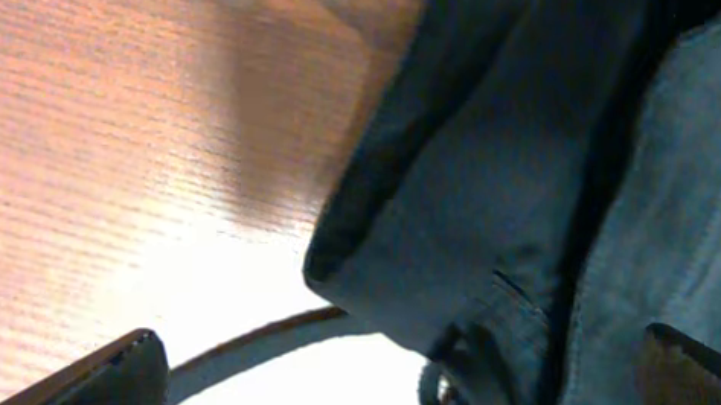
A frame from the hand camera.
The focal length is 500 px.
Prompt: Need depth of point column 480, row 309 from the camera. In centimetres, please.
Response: It's about 15.3 centimeters away.

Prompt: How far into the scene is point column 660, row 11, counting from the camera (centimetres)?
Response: About 14.8 centimeters.

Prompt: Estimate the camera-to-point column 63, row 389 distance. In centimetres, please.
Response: Maybe 7.2 centimeters.

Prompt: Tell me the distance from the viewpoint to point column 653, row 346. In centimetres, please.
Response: Approximately 8.4 centimeters.

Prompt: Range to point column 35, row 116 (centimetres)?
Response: Its depth is about 16.6 centimeters.

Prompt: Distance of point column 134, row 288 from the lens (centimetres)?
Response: 17.6 centimeters or so.

